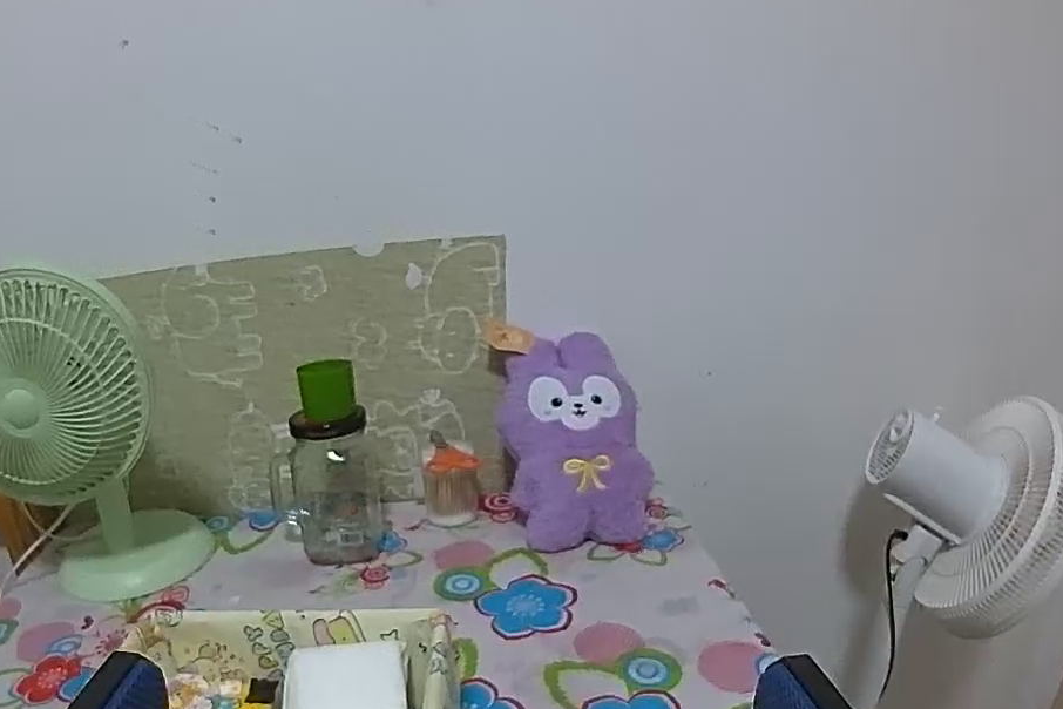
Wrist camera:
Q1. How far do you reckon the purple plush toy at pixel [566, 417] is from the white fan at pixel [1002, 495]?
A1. 50.0 cm

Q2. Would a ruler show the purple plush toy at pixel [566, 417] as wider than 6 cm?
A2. yep

